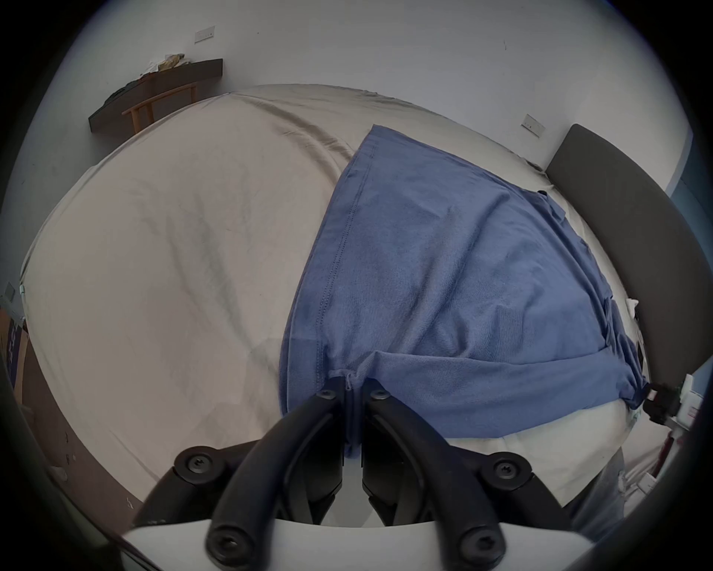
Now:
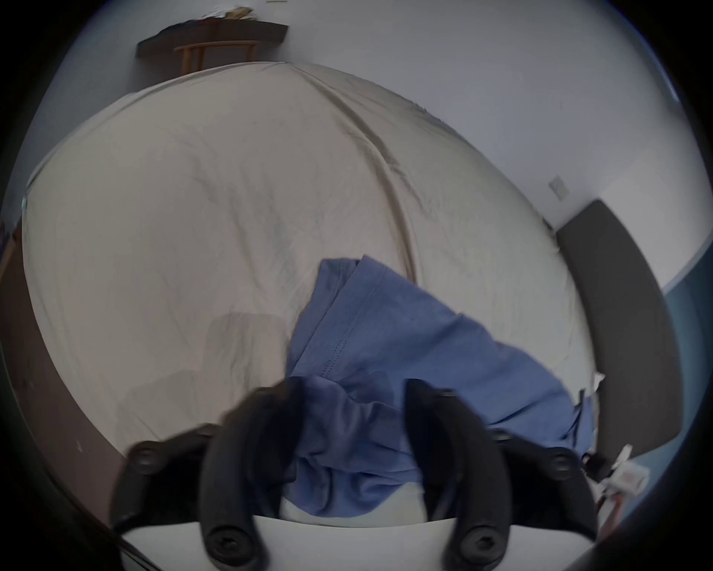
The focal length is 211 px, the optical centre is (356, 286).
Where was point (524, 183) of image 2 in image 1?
[497, 132]
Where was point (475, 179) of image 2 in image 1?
[437, 137]
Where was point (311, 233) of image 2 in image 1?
[240, 228]
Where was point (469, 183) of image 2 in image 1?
[429, 142]
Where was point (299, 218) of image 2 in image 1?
[229, 219]
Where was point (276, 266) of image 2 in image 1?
[208, 267]
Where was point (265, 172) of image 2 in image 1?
[200, 192]
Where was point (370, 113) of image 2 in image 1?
[310, 111]
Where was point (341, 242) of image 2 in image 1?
[270, 227]
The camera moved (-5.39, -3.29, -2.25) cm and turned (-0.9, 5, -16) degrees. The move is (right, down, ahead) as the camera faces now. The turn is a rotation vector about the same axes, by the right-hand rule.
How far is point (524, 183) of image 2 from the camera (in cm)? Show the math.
Match in image 1: (497, 132)
Lens distortion: too large to triangulate
Estimated depth ≈ 97.1 cm
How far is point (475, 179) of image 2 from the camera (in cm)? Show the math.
Match in image 1: (437, 137)
Lens distortion: too large to triangulate
Estimated depth ≈ 48.1 cm
